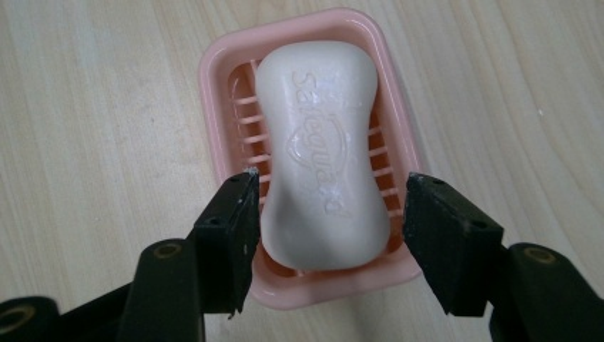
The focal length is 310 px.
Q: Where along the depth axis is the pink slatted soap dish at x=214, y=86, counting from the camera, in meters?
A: ~0.135 m
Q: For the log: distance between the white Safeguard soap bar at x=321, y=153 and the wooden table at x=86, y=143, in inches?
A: ~5.4 in
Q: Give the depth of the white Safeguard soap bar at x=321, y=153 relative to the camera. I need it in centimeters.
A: ~11.4 cm
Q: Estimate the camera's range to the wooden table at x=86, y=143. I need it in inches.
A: ~6.6 in
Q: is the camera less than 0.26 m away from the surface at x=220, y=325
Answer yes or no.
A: yes
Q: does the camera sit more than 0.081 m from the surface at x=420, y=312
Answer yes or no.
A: yes
